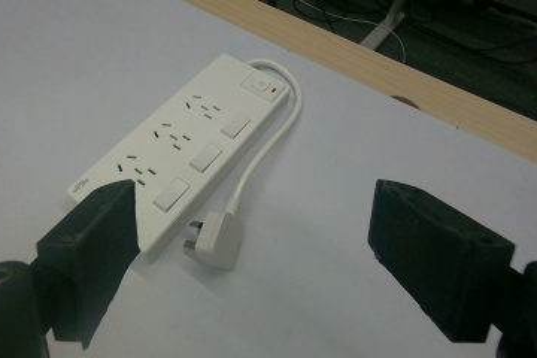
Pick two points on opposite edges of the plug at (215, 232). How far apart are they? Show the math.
Actual size ≈ 3.8 cm
Endpoints: (206, 264), (221, 213)
Apparent size = sqrt((221 - 206)^2 + (264 - 213)^2) = 53 px
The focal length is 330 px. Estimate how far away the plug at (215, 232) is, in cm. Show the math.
Distance from the camera = focal length * actual size / apparent size = 330 * 3.8 / 53 = 23.7 cm
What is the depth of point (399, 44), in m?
1.46
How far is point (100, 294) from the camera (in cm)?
7.5
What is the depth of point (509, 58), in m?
1.43
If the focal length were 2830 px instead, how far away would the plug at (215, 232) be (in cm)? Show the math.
Distance from the camera = focal length * actual size / apparent size = 2830 * 3.8 / 53 = 202.9 cm
